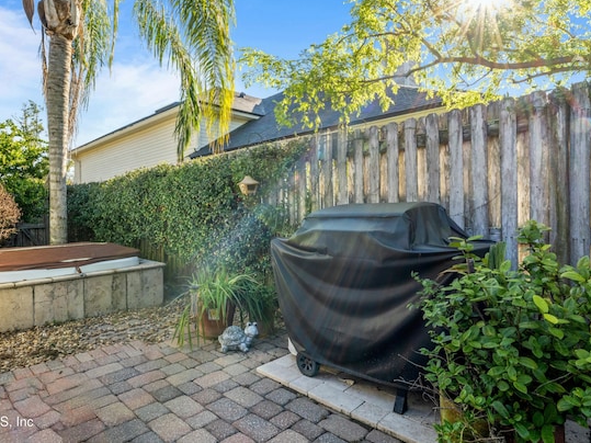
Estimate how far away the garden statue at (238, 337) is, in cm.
337.8
